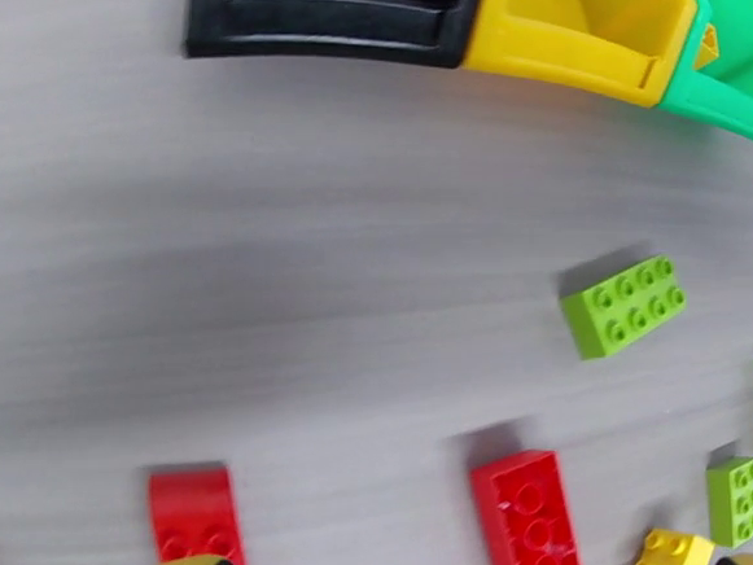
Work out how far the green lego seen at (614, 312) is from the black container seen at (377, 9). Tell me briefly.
It's about 6.7 in.
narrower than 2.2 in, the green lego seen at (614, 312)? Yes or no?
Yes
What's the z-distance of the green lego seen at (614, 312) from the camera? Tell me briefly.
9.7 in, roughly.
